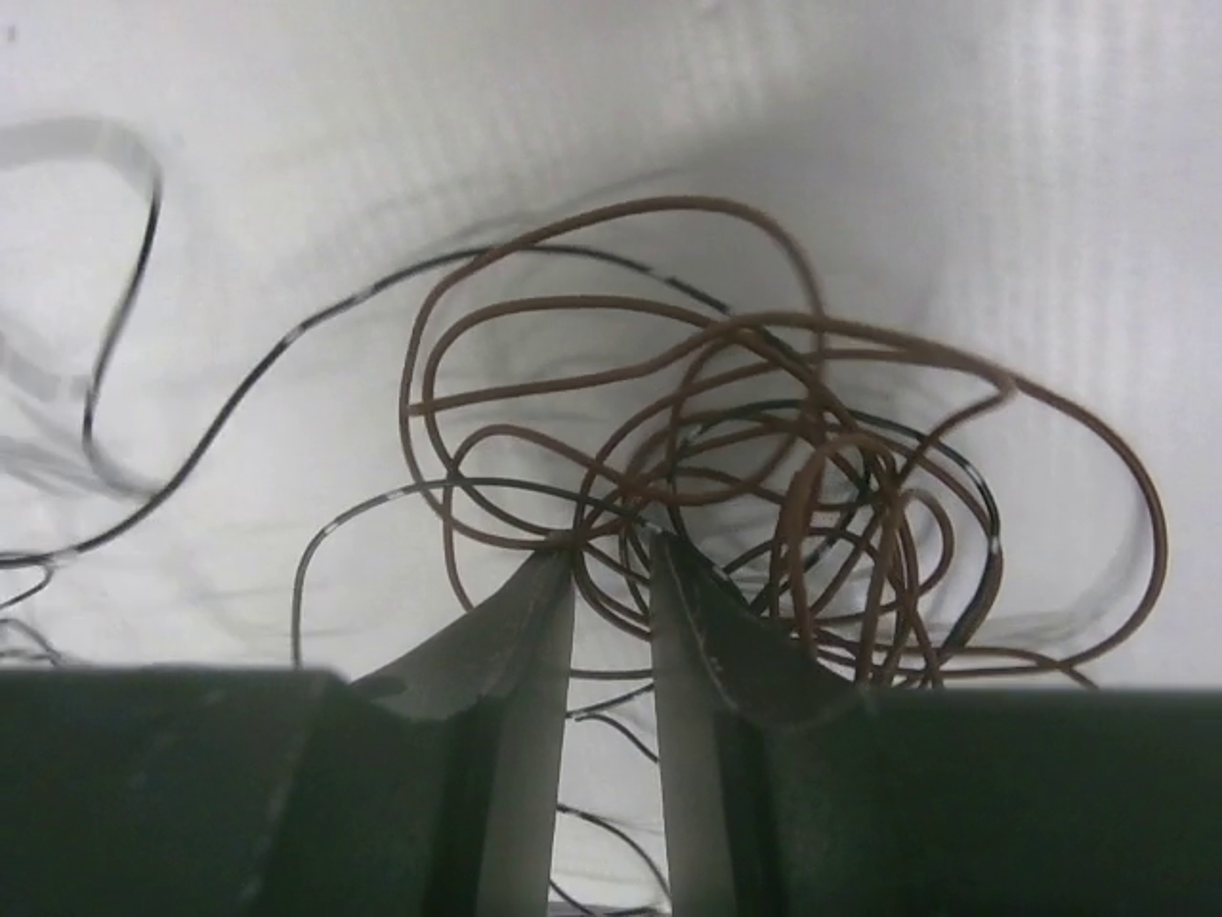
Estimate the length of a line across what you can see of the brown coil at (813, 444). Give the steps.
Real size ≈ 13.7 cm
Edge pixels: (405, 368), (1162, 509)
Apparent size = √((1162 − 405)² + (509 − 368)²) = 770 px
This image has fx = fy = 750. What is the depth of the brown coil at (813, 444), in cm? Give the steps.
Distance from the camera = focal length × real size / apparent size = 750 × 13.7 / 770 = 13.3 cm
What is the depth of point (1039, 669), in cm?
14.3
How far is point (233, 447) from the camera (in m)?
0.17
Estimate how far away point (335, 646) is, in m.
0.20
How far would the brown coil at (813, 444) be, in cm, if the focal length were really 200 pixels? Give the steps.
Distance from the camera = focal length × real size / apparent size = 200 × 13.7 / 770 = 3.6 cm
